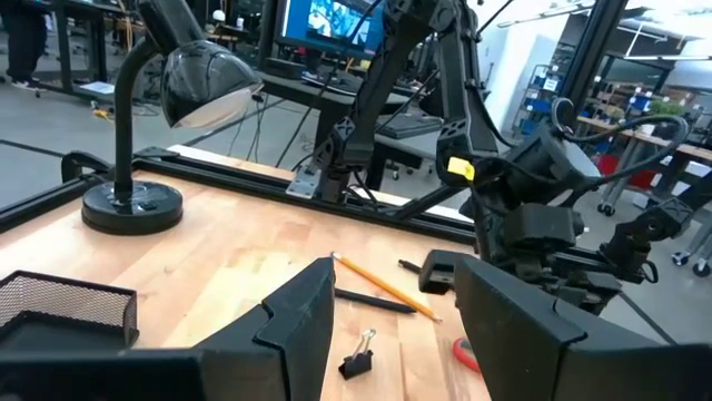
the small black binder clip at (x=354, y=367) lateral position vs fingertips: left by 0.015 m
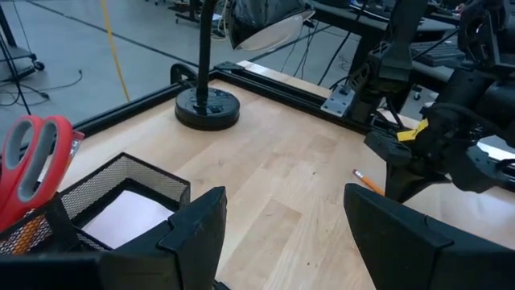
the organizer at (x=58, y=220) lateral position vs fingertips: left by 0.190 m
